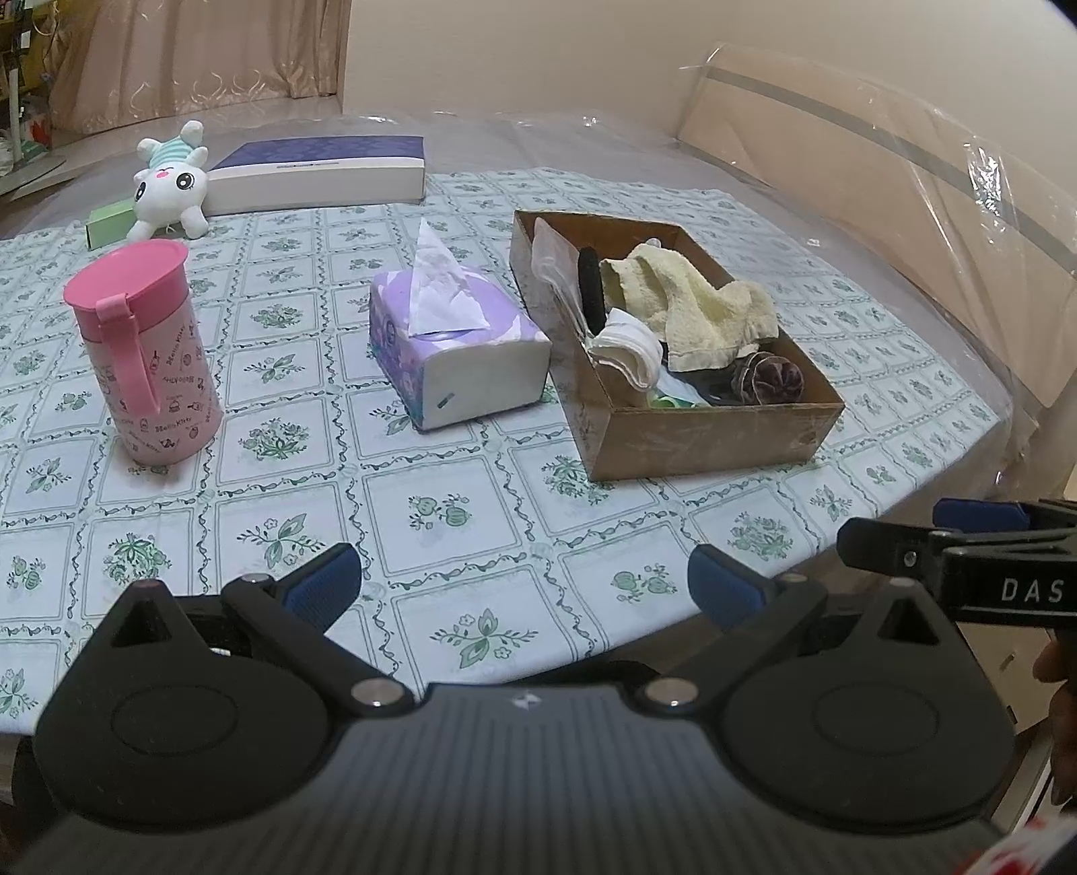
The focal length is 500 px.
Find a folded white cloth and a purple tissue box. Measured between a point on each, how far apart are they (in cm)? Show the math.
Folded white cloth: pixel (630, 347), depth ≈ 31.9 cm
Purple tissue box: pixel (458, 344), depth ≈ 31.9 cm
Gap in the image plane ≈ 11.1 cm
Depth gap = 31.9 − 31.9 = 0.0 cm
Total distance = √(gap in the image plane² + depth gap²) = √(11.1² + 0.0²) = 11.1 cm
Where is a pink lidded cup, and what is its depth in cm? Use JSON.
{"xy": [145, 351], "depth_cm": 23.9}
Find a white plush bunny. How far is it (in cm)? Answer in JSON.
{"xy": [172, 182], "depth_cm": 50.0}
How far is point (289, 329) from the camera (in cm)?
42.4
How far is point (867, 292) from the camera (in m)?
0.79
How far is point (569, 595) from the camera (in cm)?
27.7
